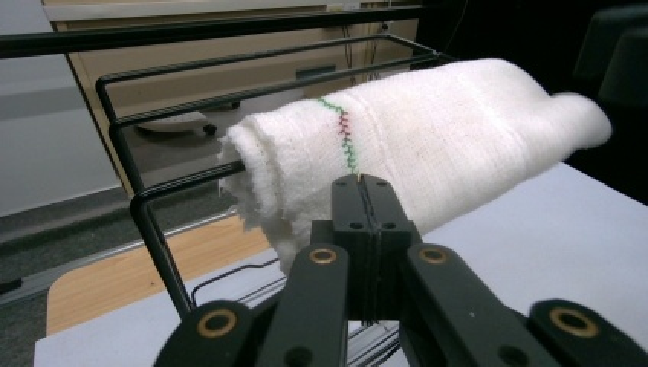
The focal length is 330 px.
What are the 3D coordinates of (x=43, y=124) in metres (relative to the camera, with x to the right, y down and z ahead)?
(-0.903, -0.190, 1.057)

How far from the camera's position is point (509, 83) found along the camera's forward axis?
0.175m

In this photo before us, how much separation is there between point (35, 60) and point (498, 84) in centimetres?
126.7

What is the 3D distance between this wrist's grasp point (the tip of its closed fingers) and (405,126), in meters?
0.042

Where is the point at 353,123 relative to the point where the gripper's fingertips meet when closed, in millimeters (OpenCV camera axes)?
(1, -30, 9)

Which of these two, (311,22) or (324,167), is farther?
(311,22)

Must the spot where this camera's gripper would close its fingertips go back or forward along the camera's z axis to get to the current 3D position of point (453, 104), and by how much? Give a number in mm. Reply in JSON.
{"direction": "forward", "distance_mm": 39}

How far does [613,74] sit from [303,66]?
147.8 centimetres

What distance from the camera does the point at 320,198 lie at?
0.339 feet

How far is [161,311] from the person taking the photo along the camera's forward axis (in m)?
0.345

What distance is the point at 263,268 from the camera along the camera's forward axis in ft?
1.302

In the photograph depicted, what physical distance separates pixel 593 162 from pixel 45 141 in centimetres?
190.9

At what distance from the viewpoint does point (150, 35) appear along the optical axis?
819 millimetres

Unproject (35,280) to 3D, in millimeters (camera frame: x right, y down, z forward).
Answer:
(-904, 303, 1031)

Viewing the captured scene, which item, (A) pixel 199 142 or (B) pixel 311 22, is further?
(A) pixel 199 142

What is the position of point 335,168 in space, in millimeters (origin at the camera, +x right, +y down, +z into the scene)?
(4, -5, 109)

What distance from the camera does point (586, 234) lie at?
47.3 cm

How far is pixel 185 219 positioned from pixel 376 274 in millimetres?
1355

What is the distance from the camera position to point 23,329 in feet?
3.046

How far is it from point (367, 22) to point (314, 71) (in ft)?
1.483

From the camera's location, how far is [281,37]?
136.2 centimetres

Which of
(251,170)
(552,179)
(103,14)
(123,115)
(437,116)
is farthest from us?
(123,115)

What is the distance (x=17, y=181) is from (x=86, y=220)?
24.2cm

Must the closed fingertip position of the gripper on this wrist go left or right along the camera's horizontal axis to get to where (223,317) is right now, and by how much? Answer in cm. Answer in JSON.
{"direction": "left", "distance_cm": 2.7}

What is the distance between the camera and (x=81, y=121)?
111.1 centimetres

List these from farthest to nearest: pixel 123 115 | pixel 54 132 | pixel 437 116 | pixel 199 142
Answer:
pixel 199 142, pixel 123 115, pixel 54 132, pixel 437 116
